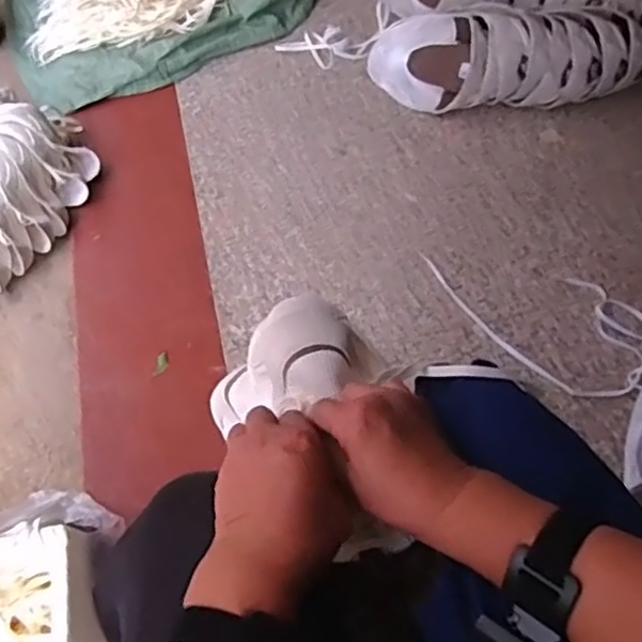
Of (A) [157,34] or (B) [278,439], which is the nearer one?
(B) [278,439]

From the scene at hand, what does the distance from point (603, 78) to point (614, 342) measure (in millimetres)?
450

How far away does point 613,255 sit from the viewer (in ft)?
3.531

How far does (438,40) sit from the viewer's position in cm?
120.0

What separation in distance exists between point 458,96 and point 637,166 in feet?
1.013

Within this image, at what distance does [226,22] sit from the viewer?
132.1 centimetres

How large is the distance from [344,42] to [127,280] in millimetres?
639

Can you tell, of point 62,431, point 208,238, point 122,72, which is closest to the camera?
point 62,431

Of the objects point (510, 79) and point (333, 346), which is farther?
point (510, 79)

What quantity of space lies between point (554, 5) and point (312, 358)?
100.6 centimetres

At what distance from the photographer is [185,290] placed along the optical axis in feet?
3.485

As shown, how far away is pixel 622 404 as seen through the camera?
96.6cm

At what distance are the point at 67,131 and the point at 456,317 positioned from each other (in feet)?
2.455

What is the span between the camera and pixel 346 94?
1.255 metres

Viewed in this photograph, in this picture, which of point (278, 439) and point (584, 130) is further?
point (584, 130)

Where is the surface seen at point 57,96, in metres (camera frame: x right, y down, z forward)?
(-0.508, -0.432, 1.264)

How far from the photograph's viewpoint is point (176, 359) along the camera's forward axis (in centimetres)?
100.8

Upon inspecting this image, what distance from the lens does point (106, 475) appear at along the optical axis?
3.059 feet

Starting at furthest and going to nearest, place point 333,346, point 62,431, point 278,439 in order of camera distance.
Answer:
point 62,431 > point 333,346 > point 278,439

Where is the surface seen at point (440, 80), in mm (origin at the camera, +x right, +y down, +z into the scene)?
(211, -431, 1230)

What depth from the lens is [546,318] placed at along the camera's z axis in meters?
1.028

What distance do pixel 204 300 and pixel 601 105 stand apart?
0.768 meters

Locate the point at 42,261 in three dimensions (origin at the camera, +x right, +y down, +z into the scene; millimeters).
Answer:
(-463, -99, 1108)
